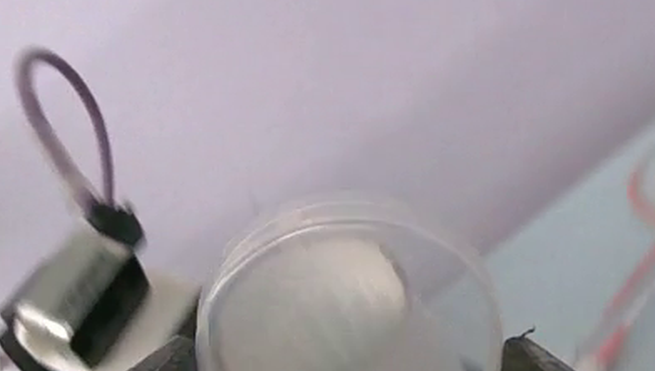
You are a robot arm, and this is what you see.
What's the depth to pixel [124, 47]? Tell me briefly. Its depth is about 724mm.
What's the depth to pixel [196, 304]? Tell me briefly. Its depth is about 303mm.
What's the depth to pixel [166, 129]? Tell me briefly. Its depth is about 756mm.
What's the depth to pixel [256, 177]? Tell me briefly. Its depth is about 794mm.
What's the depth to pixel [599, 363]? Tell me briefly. Its depth is about 596mm.
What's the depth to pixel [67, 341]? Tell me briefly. Its depth is about 247mm.
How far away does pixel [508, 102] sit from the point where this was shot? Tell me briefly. The depth is 843mm.
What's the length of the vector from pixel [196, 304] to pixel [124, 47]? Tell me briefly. 479mm or so.
